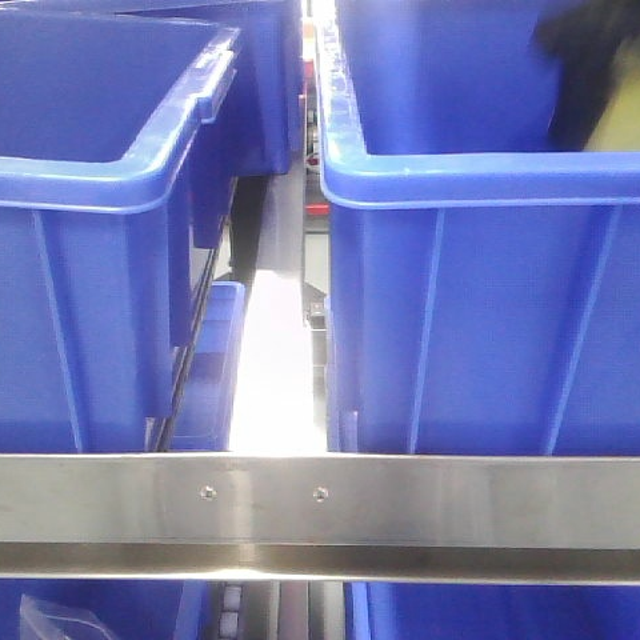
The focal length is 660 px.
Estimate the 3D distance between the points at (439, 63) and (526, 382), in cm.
45.5
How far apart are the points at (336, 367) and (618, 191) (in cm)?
15.8
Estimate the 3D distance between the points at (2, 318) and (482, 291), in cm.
21.5
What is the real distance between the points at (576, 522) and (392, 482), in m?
0.10
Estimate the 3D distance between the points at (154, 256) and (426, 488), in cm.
17.6
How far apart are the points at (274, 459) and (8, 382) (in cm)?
13.5
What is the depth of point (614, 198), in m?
0.24
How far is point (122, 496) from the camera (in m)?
0.34
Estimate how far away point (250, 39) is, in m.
0.57
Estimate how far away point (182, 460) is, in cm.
32.5
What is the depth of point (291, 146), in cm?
64.8
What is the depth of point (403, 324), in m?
0.29
